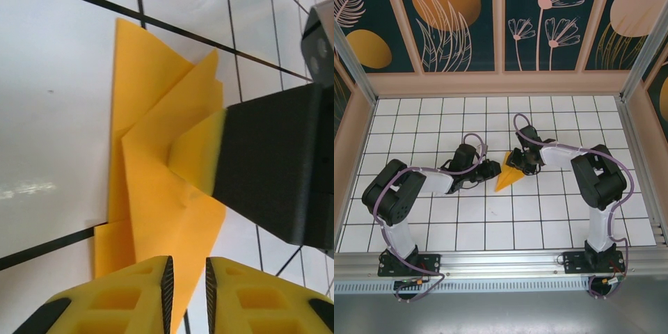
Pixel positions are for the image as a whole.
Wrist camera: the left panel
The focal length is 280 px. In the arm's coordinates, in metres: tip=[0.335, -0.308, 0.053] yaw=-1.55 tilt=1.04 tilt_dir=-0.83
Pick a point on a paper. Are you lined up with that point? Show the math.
Paper: pixel (166, 208)
Where the gripper would land if it went straight down: (111, 255)
Error right in the image ≈ 0.031 m
Error up in the image ≈ 0.019 m
Image right, in the arm's axes = (cos(yaw), sin(yaw)) = (cos(-1.55), sin(-1.55)) = (0.021, -1.000)
Image up, in the arm's axes = (-sin(yaw), cos(yaw)) = (1.000, 0.021)
Move = error right * image right + error up * image up = 0.031 * (0.021, -1.000) + 0.019 * (1.000, 0.021) = (0.020, -0.031) m
Goal = tip + move = (0.335, -0.308) + (0.020, -0.031) = (0.355, -0.339) m
Length of the move = sqrt(0.020^2 + (-0.031)^2) = 0.037 m
Lined up (within 0.02 m)? 0.037 >= 0.02, so no
